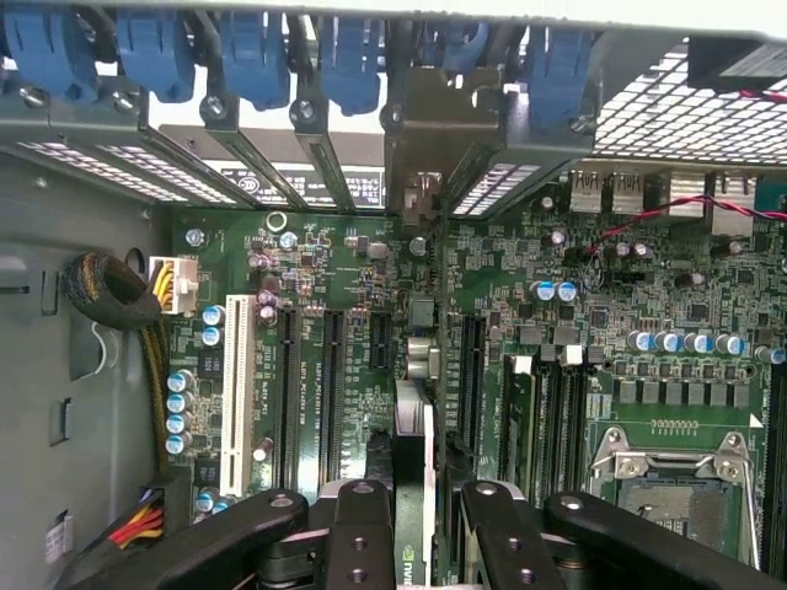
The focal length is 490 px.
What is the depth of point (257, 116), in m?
0.108
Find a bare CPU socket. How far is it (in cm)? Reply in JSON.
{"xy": [675, 487], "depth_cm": 21.9}
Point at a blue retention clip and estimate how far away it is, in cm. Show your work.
Pixel: (252, 55)
Edge pixels: (224, 63), (284, 56)
Size in the image = sqrt((284 - 224)^2 + (63 - 56)^2) = 60 px
Real size ≈ 1.2 cm
Depth = focal length * real size / size in the image = 490 * 1.2 / 60 = 9.8 cm
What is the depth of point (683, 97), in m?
0.125
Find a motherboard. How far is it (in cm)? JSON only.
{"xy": [589, 306], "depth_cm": 21.9}
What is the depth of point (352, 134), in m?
0.112
